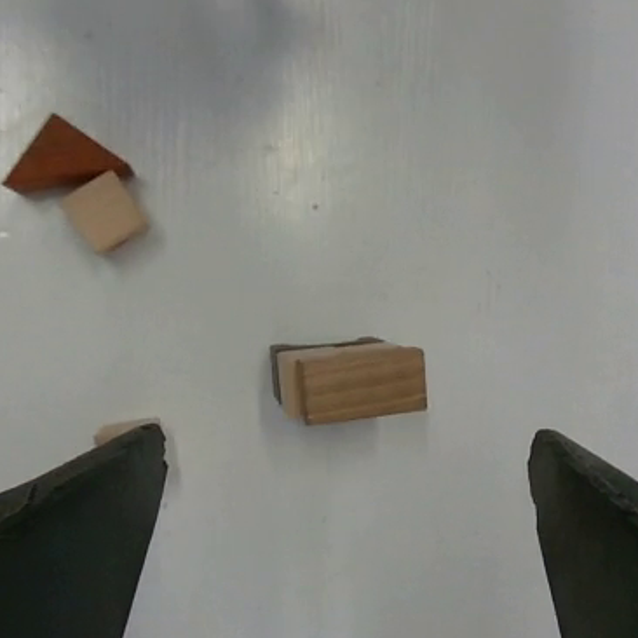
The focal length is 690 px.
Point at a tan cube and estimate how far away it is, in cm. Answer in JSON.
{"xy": [107, 211], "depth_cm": 32.6}
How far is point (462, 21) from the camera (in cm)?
38.9
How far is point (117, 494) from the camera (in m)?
0.124
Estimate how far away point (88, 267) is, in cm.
35.3
